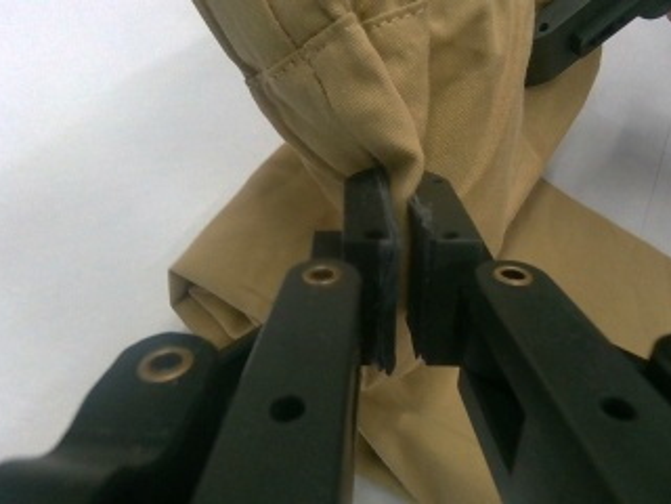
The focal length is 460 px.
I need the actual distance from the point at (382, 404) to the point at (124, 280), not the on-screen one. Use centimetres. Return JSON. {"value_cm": 10.1}
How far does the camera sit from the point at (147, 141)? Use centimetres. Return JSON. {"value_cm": 20.1}
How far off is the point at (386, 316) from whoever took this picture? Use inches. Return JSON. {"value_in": 3.5}
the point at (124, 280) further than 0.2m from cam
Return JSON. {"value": false}
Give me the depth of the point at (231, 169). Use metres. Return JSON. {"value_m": 0.201}
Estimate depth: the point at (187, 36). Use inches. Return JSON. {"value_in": 9.3}
